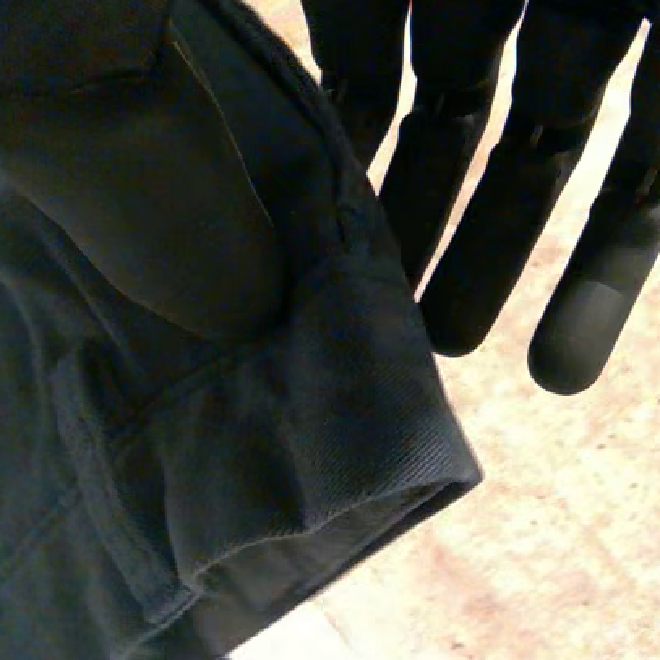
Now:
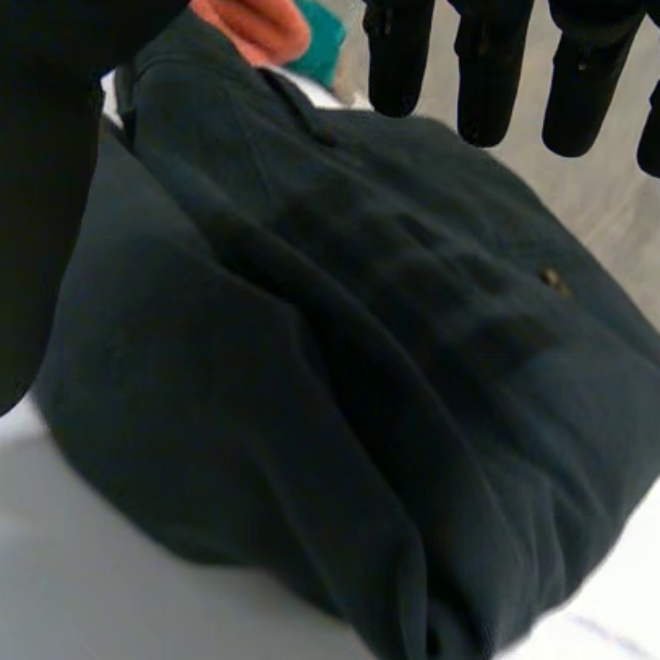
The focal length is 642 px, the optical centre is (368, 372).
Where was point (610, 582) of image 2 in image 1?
out of view
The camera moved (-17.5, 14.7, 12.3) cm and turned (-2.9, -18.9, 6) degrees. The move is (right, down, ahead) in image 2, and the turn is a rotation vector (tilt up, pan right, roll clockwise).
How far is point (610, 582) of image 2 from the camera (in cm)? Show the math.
Same point in image 1: out of view, so can't triangulate
Estimated depth ≈ 23.4 cm
